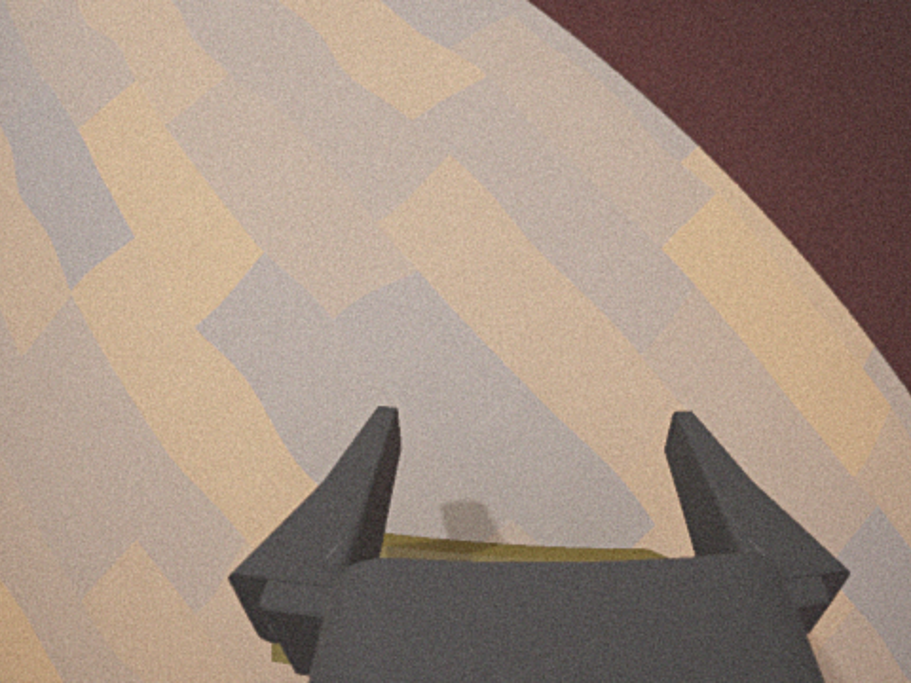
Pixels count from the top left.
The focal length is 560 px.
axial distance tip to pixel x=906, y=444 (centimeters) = 2.3
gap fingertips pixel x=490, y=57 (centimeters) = 13.2
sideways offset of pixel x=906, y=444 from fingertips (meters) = right: 0.144
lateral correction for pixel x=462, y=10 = left
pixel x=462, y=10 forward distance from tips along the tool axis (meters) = 0.116
